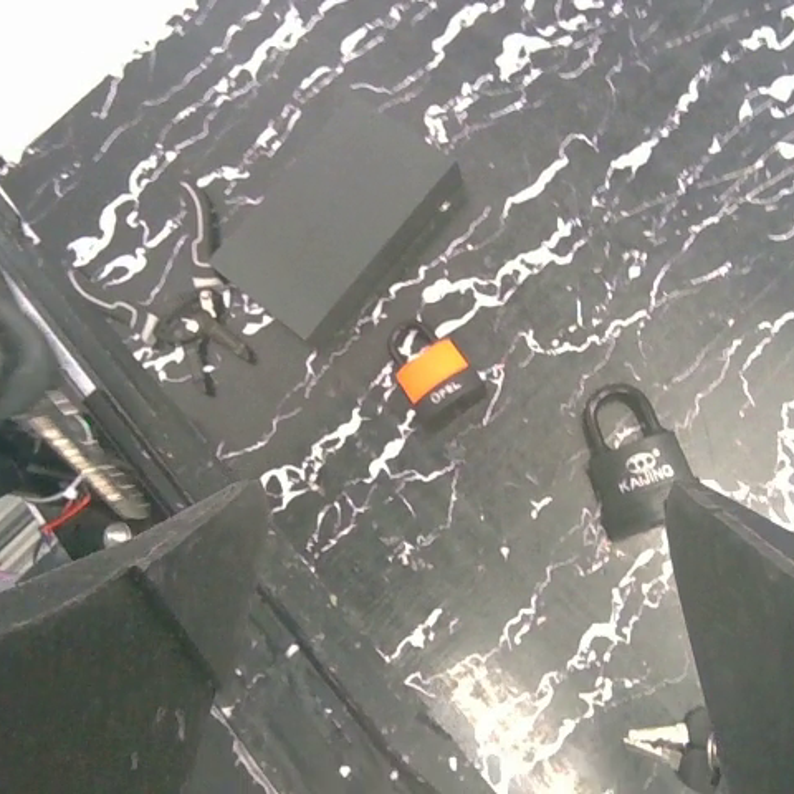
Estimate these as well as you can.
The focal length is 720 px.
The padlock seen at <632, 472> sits 41 cm from the camera.
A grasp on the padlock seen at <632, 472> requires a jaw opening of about 5 cm.
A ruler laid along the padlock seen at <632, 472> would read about 9 cm.
